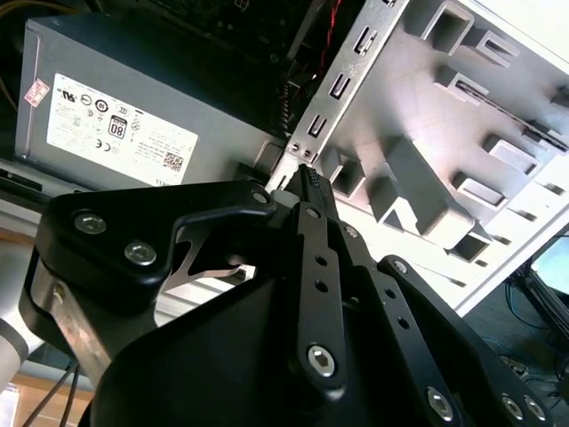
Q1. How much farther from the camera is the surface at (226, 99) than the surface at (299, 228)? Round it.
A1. 10cm farther.

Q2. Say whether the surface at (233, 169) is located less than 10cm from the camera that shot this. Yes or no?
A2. no

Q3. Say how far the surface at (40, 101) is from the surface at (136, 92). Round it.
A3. I get 5cm.

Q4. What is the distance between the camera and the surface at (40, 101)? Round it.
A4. Roughly 19cm.

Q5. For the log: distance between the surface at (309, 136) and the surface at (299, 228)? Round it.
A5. Somewhere around 8cm.

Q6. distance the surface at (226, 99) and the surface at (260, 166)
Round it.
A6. Just about 4cm.

